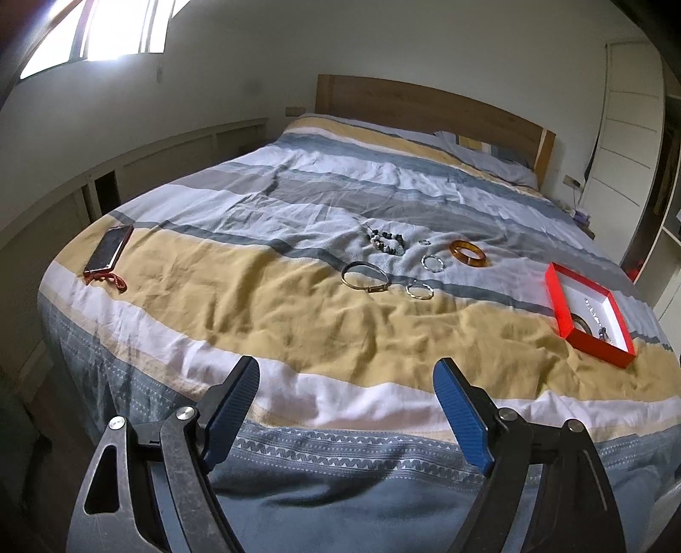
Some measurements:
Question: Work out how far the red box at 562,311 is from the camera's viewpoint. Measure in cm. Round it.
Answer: It's about 34 cm away.

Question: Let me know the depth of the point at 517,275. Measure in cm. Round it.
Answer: About 44 cm.

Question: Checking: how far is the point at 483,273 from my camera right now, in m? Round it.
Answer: Its depth is about 0.42 m.

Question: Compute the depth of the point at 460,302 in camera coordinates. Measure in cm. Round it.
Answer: 35 cm from the camera.

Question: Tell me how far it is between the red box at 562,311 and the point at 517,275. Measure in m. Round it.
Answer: About 0.13 m, straight-line.

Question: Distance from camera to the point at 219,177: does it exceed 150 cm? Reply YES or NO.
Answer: NO

